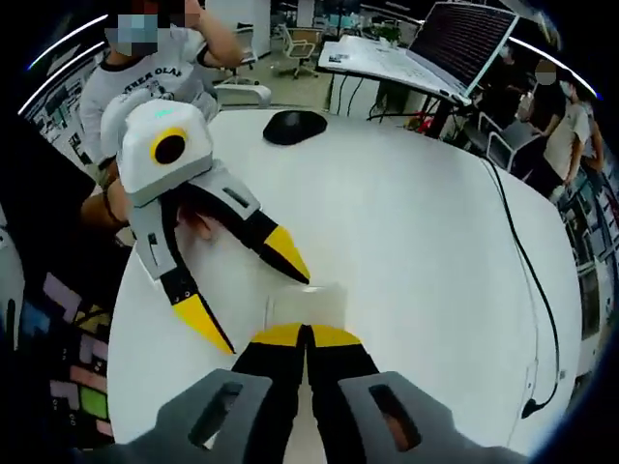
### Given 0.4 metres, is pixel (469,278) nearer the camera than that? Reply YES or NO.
YES

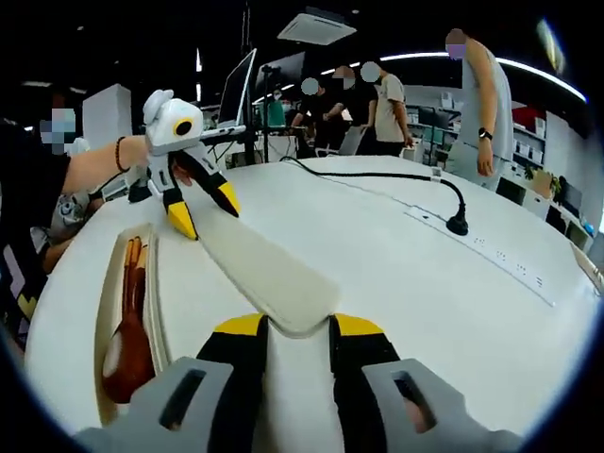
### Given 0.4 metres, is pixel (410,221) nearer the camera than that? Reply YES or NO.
YES

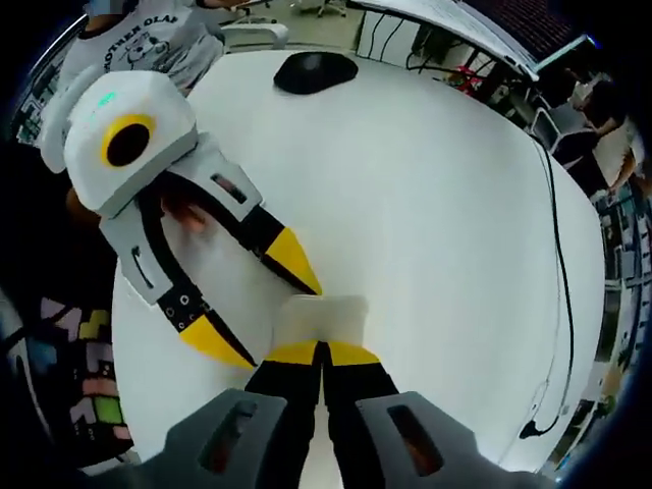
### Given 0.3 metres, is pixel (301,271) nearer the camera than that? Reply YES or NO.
YES

